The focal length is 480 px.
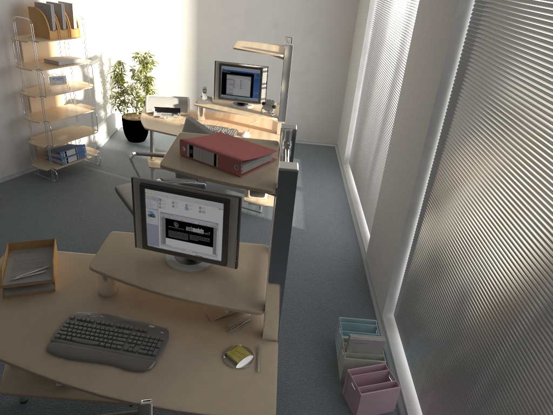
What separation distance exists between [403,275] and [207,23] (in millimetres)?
4196

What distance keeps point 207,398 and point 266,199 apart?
297cm

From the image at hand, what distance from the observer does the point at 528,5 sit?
1.89m

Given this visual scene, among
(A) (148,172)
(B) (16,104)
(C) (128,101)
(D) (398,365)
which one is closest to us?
(D) (398,365)

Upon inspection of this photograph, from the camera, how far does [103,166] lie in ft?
17.6

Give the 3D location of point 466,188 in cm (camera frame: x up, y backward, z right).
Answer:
(9, -232, 92)

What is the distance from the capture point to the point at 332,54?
6070 millimetres

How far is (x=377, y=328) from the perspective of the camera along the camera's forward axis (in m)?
3.09

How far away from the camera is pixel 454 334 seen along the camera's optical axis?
231cm

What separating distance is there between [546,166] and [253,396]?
4.49 feet

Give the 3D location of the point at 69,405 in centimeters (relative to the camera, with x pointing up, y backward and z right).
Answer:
(-107, -260, -113)

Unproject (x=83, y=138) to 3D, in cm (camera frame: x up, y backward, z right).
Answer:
(81, -561, -226)

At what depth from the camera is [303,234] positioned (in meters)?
4.43

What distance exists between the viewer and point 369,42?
5.23 m

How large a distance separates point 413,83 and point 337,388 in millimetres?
1997

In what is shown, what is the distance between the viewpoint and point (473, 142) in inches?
90.5

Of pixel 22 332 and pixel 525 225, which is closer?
pixel 525 225

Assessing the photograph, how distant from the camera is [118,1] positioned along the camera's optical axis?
5838 mm

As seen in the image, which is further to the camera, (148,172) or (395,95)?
(148,172)

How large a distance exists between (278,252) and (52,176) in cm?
382

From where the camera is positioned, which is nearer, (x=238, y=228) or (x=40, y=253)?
(x=238, y=228)

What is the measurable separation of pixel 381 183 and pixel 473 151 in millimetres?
1524

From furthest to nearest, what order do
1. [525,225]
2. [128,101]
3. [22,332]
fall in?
[128,101]
[22,332]
[525,225]
